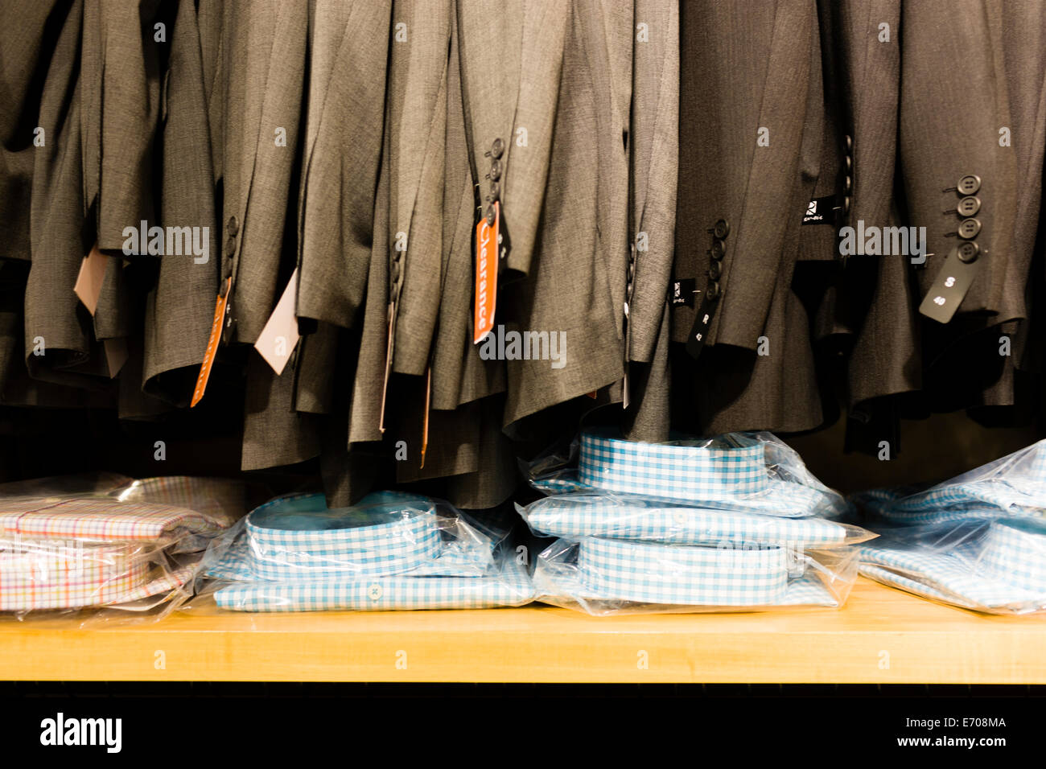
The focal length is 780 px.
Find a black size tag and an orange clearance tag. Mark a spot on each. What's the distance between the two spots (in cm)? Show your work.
Black size tag: at (950, 287), depth ≈ 49.3 cm
Orange clearance tag: at (487, 275), depth ≈ 48.7 cm
Difference across the image ≈ 29.4 cm
Depth difference = 49.3 − 48.7 = 0.6 cm
Straight-line distance = √(difference across the image² + depth difference²) = √(29.4² + 0.6²) = 29.4 cm
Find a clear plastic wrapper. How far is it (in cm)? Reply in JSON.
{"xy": [677, 522], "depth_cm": 56.8}
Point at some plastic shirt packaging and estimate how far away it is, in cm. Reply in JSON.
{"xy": [687, 528], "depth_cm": 56.7}
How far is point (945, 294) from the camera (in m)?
0.494
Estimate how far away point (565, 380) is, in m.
0.505
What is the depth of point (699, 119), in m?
0.553
